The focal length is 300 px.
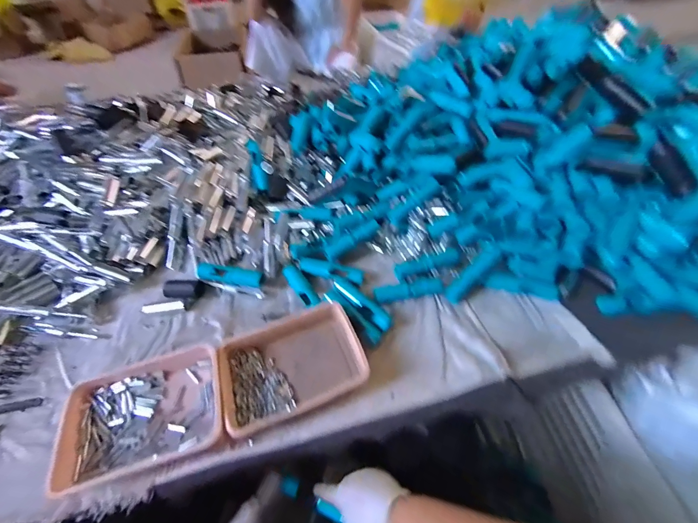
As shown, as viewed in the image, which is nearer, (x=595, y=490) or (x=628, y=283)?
(x=628, y=283)

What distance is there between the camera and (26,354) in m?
0.488

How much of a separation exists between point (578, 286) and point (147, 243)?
0.818 m

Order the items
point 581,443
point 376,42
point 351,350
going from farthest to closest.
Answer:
point 376,42, point 581,443, point 351,350

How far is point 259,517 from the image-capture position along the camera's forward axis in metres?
0.419

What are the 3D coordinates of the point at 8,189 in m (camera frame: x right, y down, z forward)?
(-0.731, -0.156, 0.651)

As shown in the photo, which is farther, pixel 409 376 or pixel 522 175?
pixel 522 175

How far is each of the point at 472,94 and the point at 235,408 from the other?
2.636ft

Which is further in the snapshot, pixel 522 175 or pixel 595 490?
pixel 595 490

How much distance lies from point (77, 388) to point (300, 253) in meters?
0.379

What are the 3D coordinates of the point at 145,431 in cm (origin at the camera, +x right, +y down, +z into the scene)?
(-27.6, 23.2, 41.2)

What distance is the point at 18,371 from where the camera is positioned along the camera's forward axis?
1.554ft

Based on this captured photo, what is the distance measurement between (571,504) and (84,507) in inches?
41.21

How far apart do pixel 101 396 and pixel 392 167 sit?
631 mm

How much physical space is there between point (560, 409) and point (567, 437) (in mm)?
73

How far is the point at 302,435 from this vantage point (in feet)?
1.350

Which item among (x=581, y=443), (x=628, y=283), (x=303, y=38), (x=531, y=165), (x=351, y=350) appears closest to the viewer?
(x=351, y=350)

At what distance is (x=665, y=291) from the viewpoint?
49.5 cm

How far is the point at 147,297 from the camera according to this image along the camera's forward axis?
0.553 meters

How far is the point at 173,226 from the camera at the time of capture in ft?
1.993

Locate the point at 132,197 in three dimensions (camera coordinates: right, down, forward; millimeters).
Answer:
(-458, -136, 642)

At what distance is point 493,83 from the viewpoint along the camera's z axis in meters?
0.683

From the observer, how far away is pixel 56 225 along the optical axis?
0.614 m
